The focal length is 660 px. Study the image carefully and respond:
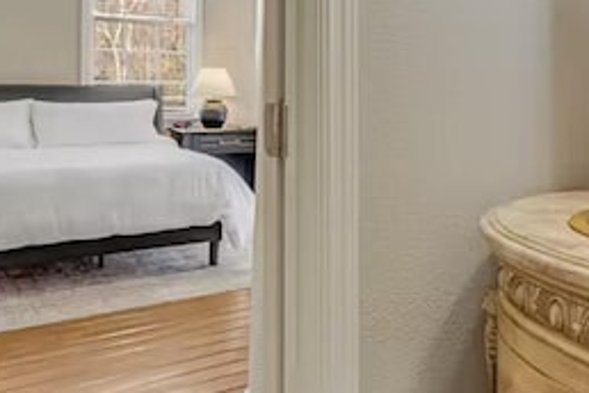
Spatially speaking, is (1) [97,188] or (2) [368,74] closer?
(2) [368,74]

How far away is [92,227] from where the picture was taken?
166 inches

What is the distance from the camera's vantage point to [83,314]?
381cm

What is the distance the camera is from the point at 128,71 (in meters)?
6.31

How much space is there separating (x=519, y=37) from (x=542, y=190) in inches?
13.3

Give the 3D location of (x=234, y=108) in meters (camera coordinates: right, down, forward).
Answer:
(-0.53, -0.86, 6.58)

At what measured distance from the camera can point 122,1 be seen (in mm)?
6204

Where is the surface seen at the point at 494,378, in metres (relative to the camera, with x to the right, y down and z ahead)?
(0.37, 0.33, 1.22)

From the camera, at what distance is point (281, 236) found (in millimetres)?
1329

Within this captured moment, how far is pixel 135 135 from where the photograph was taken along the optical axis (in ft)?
18.7

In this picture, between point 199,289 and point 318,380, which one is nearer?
point 318,380

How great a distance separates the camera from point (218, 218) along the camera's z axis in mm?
4500

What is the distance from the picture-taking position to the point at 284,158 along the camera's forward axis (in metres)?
1.30

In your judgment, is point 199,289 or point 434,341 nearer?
point 434,341

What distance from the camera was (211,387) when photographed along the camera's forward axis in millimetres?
2844

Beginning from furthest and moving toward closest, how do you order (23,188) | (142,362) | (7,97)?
1. (7,97)
2. (23,188)
3. (142,362)

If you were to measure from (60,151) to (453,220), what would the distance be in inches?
168

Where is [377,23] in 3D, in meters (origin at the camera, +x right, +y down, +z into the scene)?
(0.15, -0.31, 1.16)

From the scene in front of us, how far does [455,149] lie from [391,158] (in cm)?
15

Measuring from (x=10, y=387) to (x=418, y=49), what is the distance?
2.39 meters

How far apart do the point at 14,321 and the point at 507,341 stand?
124 inches

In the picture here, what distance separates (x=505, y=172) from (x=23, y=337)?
2.81m

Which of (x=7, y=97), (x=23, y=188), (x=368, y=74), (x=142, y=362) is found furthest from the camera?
(x=7, y=97)
